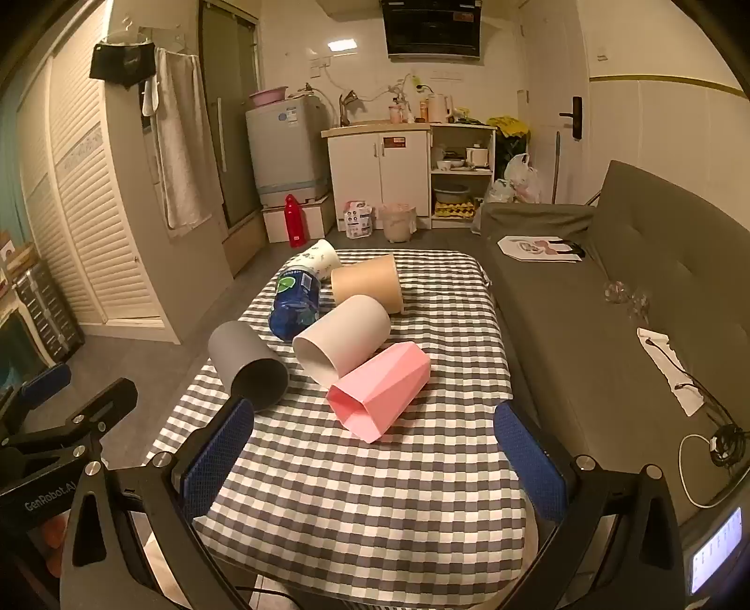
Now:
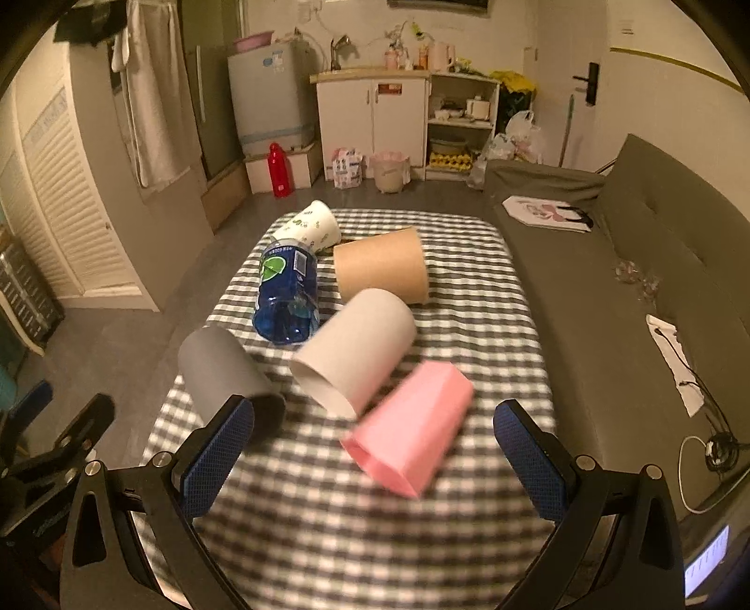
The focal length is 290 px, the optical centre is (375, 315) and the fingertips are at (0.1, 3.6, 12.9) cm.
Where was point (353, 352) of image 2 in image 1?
[340, 334]
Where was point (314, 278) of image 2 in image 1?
[317, 294]
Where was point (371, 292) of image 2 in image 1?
[356, 296]
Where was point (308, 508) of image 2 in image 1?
[296, 457]
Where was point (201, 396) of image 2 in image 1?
[225, 362]
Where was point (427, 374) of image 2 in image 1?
[393, 348]
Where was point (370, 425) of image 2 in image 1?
[345, 375]
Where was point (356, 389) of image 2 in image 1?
[339, 357]
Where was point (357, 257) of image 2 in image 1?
[349, 276]
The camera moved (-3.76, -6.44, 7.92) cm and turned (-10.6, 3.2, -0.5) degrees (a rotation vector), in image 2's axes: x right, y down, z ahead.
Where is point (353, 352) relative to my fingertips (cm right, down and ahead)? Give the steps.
In image 1: (340, 334)
Lens distortion: small
With the camera's turn undone = (340, 334) rotated by (10.6, -3.2, 0.5) degrees = (323, 280)
Parallax in y = 280 − 352 = -72 px
Pixels from centre = 280 − 315 = -35 px
Depth = (focal length × move down − pixels from centre × move ahead) ÷ parallax = (290 × (-6.44) − (-35) × 7.92) ÷ (-72) = (-1867.6 − (-277.2)) ÷ (-72) = -1590.4 ÷ (-72) = 22.1 cm
Right of the camera = (x − centre x) × depth ÷ focal length = (353 − 375) × 22.1 ÷ 290 = -1.7 cm
Down from the camera = (y − centre y) × depth ÷ focal length = (352 − 315) × 22.1 ÷ 290 = 2.8 cm
From the fingertips = (right, down, depth) − fingertips = (-1.7, 2.8, 22.1) − (0.1, 3.6, 12.9) = (-1.8, -0.8, 9.2) cm
Between the fingers? no
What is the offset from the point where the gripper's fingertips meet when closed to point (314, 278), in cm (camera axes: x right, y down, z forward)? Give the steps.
In image 1: (317, 294)
Lens distortion: small
With the camera's turn undone = (317, 294) rotated by (10.6, -3.2, 0.5) degrees = (298, 237)
Parallax in y = 237 − 278 = -41 px
Pixels from centre = 237 − 315 = -78 px
Depth = (focal length × move down − pixels from centre × move ahead) ÷ parallax = (290 × (-6.44) − (-78) × 7.92) ÷ (-41) = (-1867.6 − (-617.76)) ÷ (-41) = -1249.84 ÷ (-41) = 30.5 cm
Right of the camera = (x − centre x) × depth ÷ focal length = (314 − 375) × 30.5 ÷ 290 = -6.4 cm
Down from the camera = (y − centre y) × depth ÷ focal length = (278 − 315) × 30.5 ÷ 290 = -3.9 cm
From the fingertips = (right, down, depth) − fingertips = (-6.4, -3.9, 30.5) − (0.1, 3.6, 12.9) = (-6.5, -7.5, 17.6) cm
Between the fingers? no
